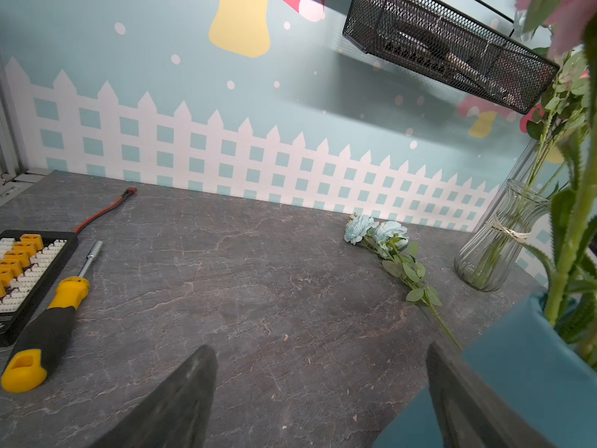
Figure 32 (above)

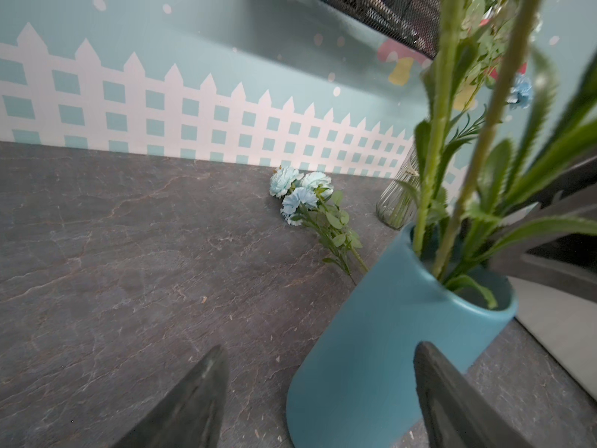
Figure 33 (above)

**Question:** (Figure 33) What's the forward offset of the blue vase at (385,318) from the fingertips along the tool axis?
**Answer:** The blue vase at (385,318) is 0.042 metres ahead.

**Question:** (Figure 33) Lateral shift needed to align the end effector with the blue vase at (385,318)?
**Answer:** Maybe 0.037 metres right.

